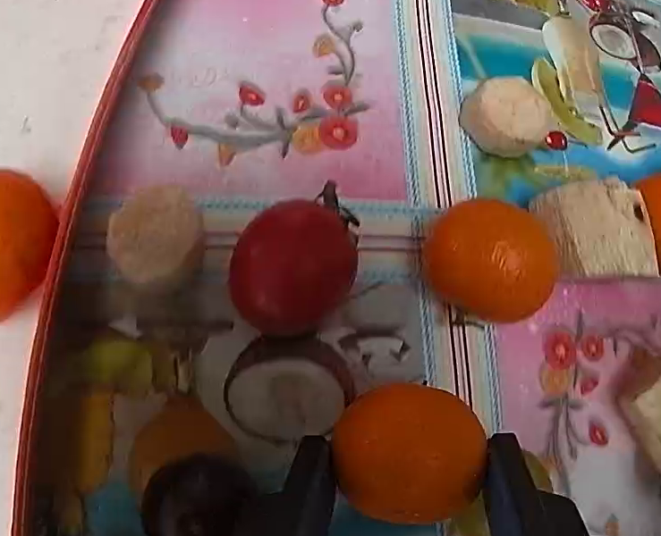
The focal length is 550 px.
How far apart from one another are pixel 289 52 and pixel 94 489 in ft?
0.464

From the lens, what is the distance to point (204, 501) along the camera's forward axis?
0.108 metres

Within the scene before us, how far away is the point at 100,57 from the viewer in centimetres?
15.4

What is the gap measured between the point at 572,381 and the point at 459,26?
0.133m

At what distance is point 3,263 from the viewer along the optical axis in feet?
0.339

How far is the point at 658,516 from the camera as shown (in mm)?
145

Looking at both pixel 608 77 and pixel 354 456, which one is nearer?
pixel 354 456

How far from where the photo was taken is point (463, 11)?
7.51 inches

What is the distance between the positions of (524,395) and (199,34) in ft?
0.501

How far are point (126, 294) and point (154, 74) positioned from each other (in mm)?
70

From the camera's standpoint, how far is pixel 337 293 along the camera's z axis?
0.132m

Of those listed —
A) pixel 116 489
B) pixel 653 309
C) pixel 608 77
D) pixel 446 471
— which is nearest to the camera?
pixel 446 471

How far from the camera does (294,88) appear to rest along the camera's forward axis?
167 millimetres

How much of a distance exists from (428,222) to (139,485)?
10.9 centimetres

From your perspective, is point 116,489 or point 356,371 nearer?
point 116,489

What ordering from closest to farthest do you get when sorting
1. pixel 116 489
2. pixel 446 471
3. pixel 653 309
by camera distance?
pixel 446 471
pixel 116 489
pixel 653 309

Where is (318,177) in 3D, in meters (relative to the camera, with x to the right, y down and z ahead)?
(-0.004, -0.026, 0.160)

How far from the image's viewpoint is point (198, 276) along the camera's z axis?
0.145 m

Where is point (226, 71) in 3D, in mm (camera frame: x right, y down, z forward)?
(-34, -62, 164)

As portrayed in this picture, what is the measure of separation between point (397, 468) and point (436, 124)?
0.370 ft

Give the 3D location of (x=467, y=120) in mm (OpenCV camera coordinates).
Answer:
(42, -48, 167)

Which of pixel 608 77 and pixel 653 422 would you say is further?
pixel 608 77

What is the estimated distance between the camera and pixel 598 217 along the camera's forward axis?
136mm
